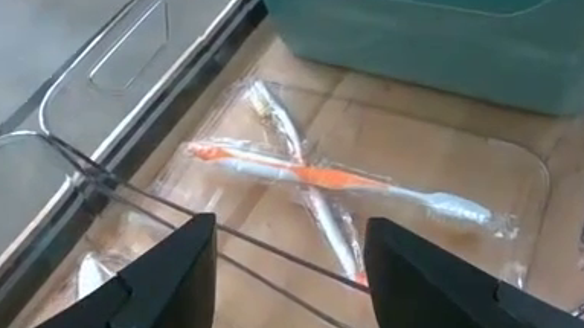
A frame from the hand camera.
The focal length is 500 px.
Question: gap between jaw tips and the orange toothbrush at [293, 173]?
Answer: It measures 197 mm.

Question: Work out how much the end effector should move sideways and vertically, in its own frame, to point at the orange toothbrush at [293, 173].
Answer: You'd move 16 mm to the right and 55 mm down.

